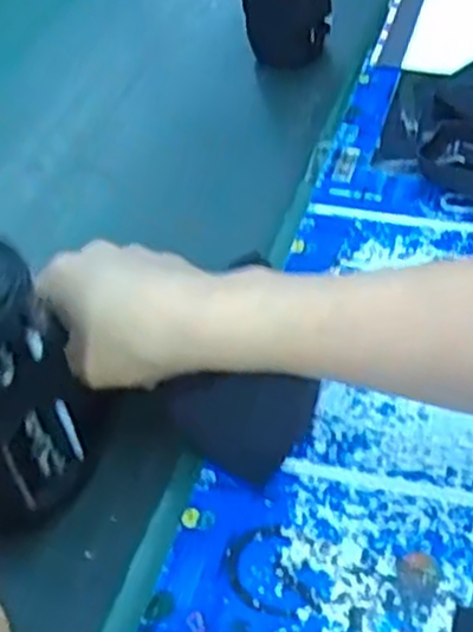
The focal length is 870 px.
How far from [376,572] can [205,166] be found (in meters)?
0.320

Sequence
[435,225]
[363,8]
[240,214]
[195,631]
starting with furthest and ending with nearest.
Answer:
[363,8], [240,214], [435,225], [195,631]

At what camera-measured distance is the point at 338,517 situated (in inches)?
15.75

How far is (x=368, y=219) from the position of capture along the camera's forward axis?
0.522m

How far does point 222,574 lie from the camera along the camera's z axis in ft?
1.281

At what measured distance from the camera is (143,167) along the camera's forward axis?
60.3cm

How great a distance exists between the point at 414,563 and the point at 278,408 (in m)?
0.101

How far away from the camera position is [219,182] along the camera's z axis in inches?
23.51

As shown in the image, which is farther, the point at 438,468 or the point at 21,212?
the point at 21,212

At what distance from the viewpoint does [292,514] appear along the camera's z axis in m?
0.405

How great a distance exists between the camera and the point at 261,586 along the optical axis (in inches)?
15.15

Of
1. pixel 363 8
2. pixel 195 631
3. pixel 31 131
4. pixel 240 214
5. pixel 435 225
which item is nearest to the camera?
pixel 195 631

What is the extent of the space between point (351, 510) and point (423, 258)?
16.6 centimetres

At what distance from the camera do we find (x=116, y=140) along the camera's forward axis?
62.1 cm

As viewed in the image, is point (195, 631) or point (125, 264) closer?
point (195, 631)

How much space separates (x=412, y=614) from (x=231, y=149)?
352mm

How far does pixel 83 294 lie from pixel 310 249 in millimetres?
158

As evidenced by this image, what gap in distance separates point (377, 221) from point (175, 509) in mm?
208

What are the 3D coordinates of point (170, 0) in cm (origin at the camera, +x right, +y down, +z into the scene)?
(-5.8, -27.4, 74.4)

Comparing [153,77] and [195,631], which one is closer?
[195,631]

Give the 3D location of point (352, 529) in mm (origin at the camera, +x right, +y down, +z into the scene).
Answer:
(52, 94, 395)

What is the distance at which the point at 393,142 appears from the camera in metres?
0.565

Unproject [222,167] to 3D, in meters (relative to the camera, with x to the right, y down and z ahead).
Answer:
(-0.010, -0.104, 0.604)
